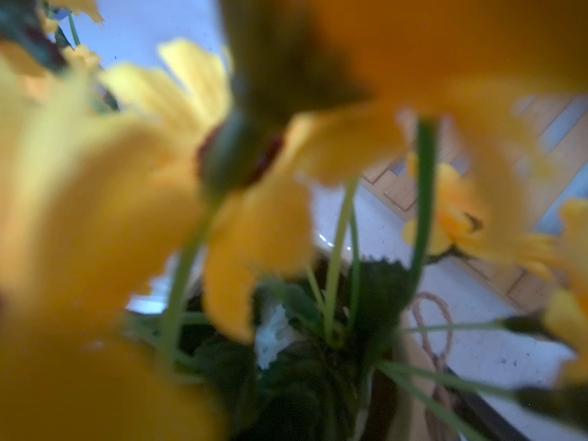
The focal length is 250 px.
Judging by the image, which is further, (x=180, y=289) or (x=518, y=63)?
(x=180, y=289)

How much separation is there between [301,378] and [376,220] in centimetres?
14.1

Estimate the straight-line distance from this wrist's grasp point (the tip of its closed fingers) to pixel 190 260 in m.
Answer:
0.064

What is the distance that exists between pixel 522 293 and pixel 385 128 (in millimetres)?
170

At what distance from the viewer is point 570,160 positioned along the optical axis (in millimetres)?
170

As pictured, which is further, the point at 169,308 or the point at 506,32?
the point at 169,308

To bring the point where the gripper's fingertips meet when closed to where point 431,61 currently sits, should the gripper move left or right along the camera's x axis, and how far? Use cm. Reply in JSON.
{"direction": "right", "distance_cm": 1.9}

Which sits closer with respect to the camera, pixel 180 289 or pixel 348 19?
pixel 348 19

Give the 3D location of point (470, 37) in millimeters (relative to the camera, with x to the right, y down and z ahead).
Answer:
(24, -24, 34)

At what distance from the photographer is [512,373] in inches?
5.82

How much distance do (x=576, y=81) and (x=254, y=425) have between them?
9.3cm

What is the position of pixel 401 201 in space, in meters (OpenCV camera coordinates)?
(0.082, -0.013, 0.187)

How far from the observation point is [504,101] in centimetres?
4.0

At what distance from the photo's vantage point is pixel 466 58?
0.117 ft

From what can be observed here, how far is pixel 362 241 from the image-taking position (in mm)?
191

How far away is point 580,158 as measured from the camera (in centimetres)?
17.0

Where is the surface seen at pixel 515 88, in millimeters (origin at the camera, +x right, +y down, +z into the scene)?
(35, -19, 38)

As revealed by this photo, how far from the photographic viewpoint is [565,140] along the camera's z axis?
17.5 centimetres

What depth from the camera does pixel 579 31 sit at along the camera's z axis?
0.032 m

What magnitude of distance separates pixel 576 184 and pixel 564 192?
12 millimetres

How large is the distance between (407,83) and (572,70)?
0.022 m

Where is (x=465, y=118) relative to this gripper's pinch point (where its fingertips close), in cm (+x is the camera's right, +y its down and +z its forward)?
(2.9, -6.7, -5.2)

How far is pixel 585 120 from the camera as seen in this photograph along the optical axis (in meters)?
0.177
